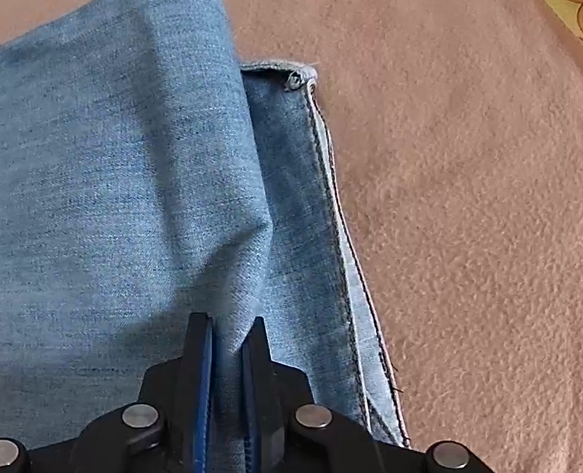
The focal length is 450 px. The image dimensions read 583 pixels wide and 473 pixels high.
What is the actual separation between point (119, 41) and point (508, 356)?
17.8 cm

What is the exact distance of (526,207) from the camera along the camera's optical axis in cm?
16.2

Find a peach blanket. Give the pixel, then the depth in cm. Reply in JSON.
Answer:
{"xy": [495, 208], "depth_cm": 16.4}

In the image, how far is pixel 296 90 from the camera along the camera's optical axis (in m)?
0.148

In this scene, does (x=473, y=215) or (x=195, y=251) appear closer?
(x=195, y=251)

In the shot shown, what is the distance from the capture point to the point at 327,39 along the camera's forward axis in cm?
21.0

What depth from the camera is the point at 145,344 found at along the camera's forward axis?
0.383 feet

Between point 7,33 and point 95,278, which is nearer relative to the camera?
point 95,278

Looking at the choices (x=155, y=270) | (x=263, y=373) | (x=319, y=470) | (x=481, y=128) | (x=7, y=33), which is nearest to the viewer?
(x=319, y=470)

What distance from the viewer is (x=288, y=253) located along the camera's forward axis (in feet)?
0.473

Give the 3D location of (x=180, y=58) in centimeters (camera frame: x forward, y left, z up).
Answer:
(13.4, 3.5, 5.8)

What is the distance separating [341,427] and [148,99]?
11.3 centimetres

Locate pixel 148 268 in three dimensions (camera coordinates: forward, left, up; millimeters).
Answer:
(124, 41, -9)

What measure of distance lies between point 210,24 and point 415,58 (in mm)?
107

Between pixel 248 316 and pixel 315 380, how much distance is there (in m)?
0.037

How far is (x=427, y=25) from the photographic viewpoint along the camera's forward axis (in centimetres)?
20.7

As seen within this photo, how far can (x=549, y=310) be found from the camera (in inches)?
5.71

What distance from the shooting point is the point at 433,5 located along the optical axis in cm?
21.4
